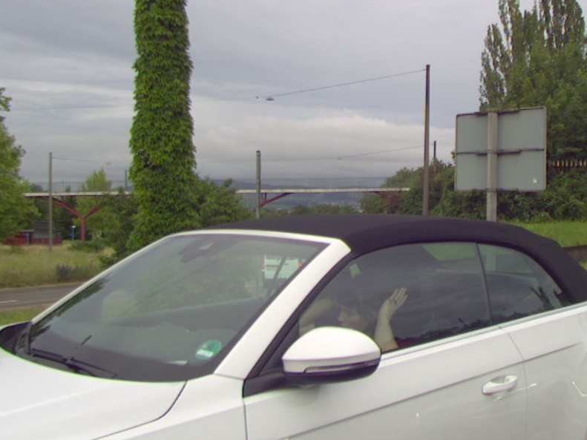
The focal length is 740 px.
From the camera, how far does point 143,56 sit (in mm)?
14665

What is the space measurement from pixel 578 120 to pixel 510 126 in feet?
68.8

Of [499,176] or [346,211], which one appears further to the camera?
[499,176]

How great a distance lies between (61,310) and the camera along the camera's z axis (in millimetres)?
3175

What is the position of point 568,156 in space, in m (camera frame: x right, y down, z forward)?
(12.79, -2.83, 33.38)

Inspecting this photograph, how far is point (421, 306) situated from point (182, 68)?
38.1 feet

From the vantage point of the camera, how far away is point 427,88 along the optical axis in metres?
42.2

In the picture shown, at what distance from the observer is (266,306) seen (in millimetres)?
3817

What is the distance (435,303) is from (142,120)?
37.2 ft

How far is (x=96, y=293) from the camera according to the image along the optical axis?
10.9 ft

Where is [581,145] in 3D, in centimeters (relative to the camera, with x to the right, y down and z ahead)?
(1397, -349, 3465)

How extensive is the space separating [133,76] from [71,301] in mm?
11834

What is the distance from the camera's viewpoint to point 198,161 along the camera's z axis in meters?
15.0

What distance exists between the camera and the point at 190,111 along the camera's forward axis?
15.1 m

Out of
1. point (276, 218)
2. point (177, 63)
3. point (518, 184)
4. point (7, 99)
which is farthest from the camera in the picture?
point (7, 99)

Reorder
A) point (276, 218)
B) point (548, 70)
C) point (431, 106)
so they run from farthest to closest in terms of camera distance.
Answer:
1. point (431, 106)
2. point (548, 70)
3. point (276, 218)

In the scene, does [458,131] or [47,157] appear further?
[47,157]

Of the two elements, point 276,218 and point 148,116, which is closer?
point 276,218

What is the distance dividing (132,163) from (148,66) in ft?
6.10

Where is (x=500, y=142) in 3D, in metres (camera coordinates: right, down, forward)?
(4.00, -1.42, 13.90)

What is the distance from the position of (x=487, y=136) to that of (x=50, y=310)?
12103 mm

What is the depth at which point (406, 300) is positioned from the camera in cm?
410

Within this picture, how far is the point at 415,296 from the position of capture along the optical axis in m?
4.06
